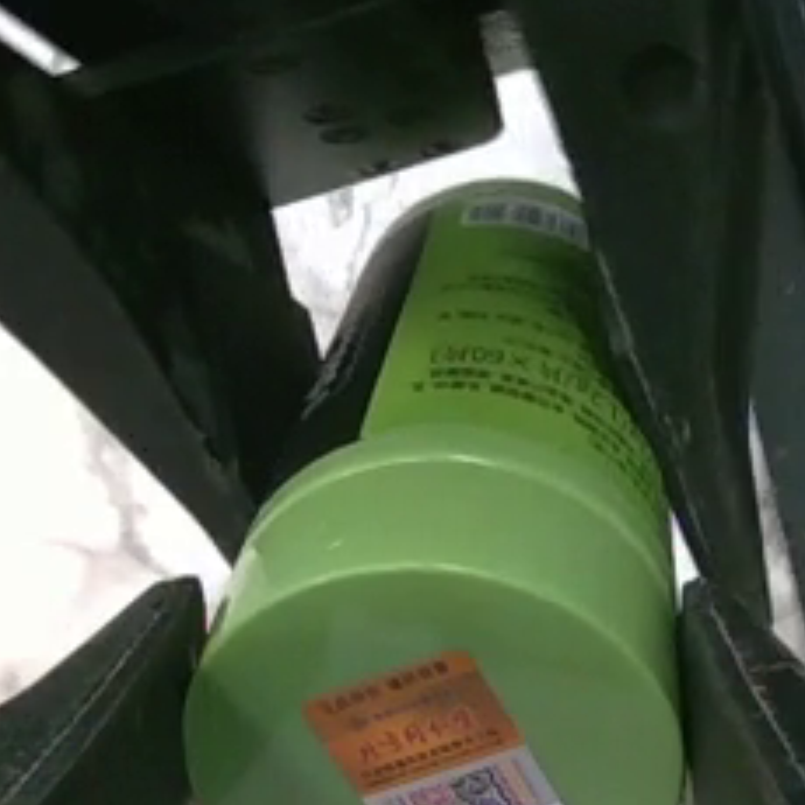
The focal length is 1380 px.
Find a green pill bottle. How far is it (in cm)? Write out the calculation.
Pixel: (432, 705)
Opposite edges: (239, 563), (670, 563)
Size in the image = 670 - 239 = 431 px
Actual size ~ 4.4 cm
Distance = focal length * actual size / size in the image = 1380 * 4.4 / 431 = 14.1 cm
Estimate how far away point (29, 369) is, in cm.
45.5
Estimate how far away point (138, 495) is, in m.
0.44
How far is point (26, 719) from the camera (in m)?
0.11
